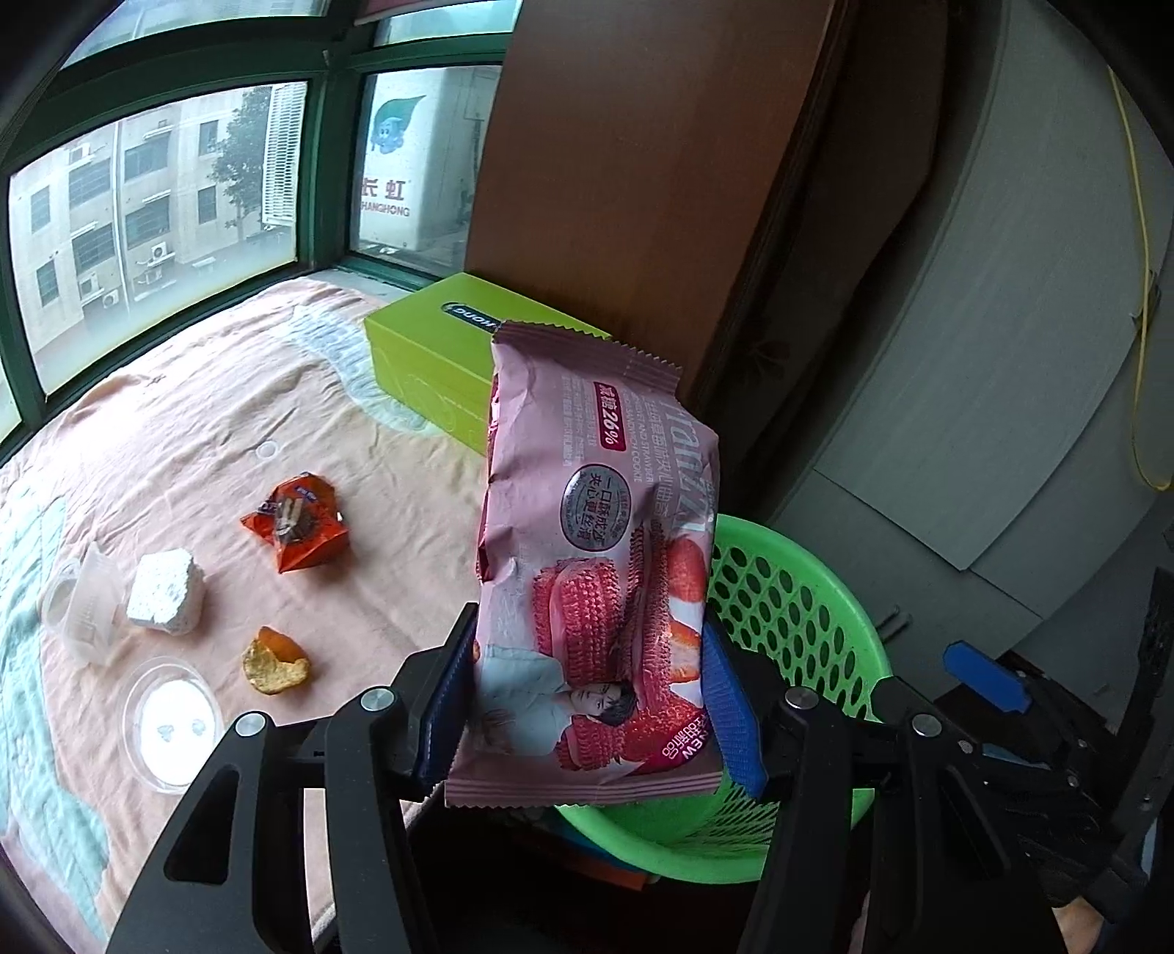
- A horizontal scan of the image sees the pink strawberry-biscuit wrapper before the orange snack packet at pixel 299,518. At which edge, right or left, does the scan finish?
- Left
- Making a two-panel strip of the orange snack packet at pixel 299,518 and the pink strawberry-biscuit wrapper arranged as they are in the photo, which panel goes on the right, the orange snack packet at pixel 299,518 or the pink strawberry-biscuit wrapper?
- The pink strawberry-biscuit wrapper
- If a radar at the camera scanned the scene, which of the pink strawberry-biscuit wrapper or the orange snack packet at pixel 299,518 would give the shorter echo delay?
- The pink strawberry-biscuit wrapper
